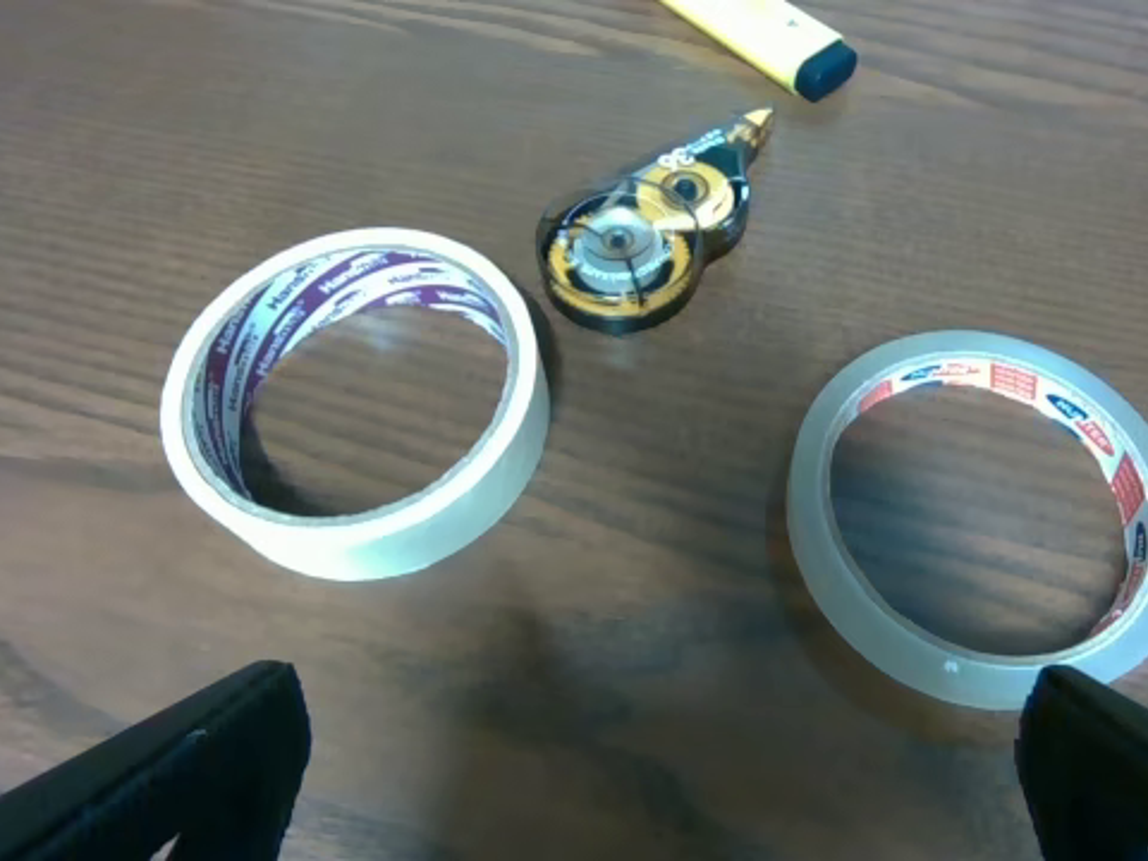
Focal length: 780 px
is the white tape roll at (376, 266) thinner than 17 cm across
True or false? true
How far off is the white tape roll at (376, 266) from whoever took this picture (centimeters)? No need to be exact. 21
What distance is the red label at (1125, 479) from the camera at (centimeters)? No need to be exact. 19
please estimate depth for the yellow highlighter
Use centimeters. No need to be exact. 26
